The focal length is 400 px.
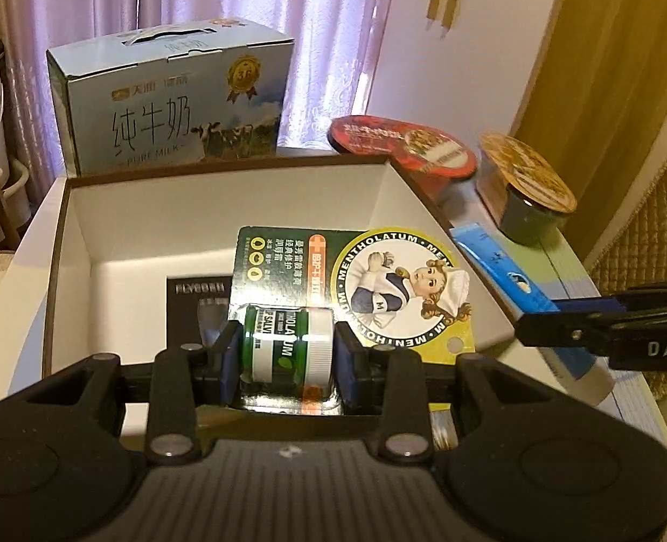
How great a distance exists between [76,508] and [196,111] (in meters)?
0.42

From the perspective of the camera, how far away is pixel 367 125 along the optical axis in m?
0.53

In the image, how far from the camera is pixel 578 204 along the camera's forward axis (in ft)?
2.78

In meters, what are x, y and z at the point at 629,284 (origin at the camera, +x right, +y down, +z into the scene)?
(0.737, 0.054, 0.800)

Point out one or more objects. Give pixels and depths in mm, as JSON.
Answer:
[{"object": "white box", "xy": [71, 235], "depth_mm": 302}]

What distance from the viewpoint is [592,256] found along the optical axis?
98.3 centimetres

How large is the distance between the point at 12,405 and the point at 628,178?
1.16m

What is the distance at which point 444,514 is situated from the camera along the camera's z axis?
1.92 inches

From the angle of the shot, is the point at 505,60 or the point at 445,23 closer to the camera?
the point at 505,60

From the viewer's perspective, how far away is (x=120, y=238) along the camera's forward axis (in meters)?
0.37

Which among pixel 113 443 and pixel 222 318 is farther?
pixel 222 318

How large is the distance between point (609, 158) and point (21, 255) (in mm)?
1117

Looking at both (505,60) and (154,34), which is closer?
(154,34)

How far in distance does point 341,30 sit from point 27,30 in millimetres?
1099

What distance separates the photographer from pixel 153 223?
1.222 ft

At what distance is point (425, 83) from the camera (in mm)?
980

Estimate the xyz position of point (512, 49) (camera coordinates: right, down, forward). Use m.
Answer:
(0.352, -0.404, 0.624)

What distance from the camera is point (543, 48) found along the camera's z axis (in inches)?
21.49
